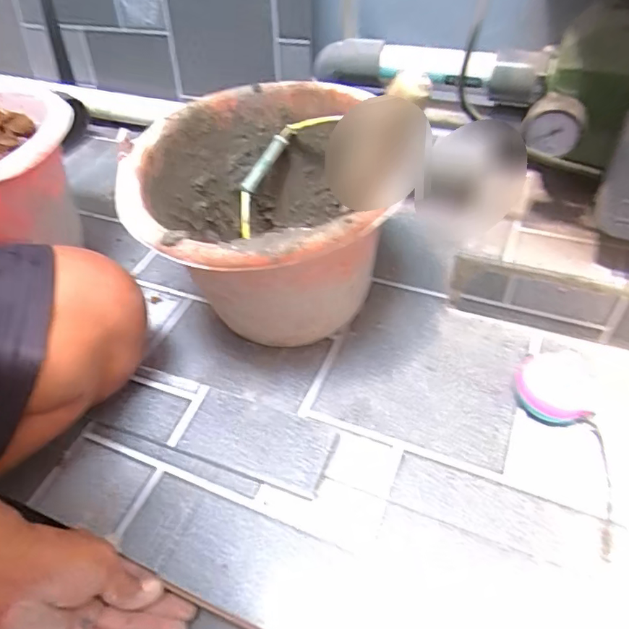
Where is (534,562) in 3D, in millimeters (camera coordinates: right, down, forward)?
(177, 200, 403)

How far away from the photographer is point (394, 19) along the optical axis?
75.5cm

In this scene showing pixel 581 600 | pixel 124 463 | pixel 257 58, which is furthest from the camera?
pixel 257 58

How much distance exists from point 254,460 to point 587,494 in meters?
0.29

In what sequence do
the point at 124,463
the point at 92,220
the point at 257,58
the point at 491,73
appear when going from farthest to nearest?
the point at 257,58 > the point at 92,220 > the point at 491,73 > the point at 124,463

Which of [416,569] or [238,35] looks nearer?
[416,569]

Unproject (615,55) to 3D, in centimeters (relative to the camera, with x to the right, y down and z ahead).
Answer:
(28.7, -24.7, 47.7)

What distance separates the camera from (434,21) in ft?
2.58

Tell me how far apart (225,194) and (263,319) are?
0.591ft

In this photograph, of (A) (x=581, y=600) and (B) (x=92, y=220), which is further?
(B) (x=92, y=220)

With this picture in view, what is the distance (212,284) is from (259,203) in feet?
0.66

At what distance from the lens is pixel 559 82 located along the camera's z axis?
498mm

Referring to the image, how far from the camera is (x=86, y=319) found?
0.43 metres

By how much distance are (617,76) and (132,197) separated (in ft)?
1.59

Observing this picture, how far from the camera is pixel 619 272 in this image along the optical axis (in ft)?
1.57

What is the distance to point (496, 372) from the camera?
52.0 cm

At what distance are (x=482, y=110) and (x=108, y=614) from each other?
2.064 ft

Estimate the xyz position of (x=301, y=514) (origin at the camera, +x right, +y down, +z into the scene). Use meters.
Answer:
(-0.012, 0.177, 0.442)

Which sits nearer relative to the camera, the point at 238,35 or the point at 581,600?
the point at 581,600

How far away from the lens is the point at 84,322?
426mm

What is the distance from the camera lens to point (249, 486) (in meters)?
0.46

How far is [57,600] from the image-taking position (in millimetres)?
362

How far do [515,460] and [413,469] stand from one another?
94mm
